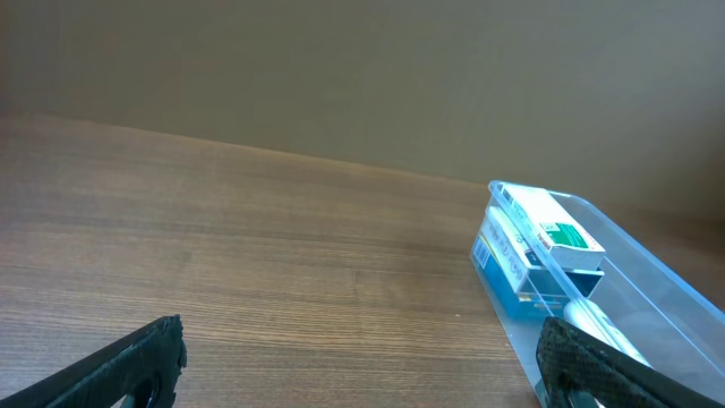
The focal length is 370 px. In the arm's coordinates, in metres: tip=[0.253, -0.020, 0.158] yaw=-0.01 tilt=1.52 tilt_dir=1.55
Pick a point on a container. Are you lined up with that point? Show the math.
Container: at (646, 312)
Going straight down, the gripper lands: below the picture
Offset right in the picture ≈ 0.297 m
Offset up in the picture ≈ 0.181 m
Picture right, in the arm's axes = (cos(yaw), sin(yaw)) = (cos(-0.01), sin(-0.01)) = (1.000, -0.010)
Picture up, in the arm's axes = (-sin(yaw), cos(yaw)) = (0.010, 1.000)
Move = offset right × picture right + offset up × picture up = 0.297 × (1.000, -0.010) + 0.181 × (0.010, 1.000) = (0.299, 0.178) m
Goal = tip + move = (0.253, -0.020) + (0.299, 0.178) = (0.552, 0.158) m
Length of the move = √(0.299² + 0.178²) = 0.348 m
Lined up (within 0.02 m)? 0.348 ≥ 0.02, so no
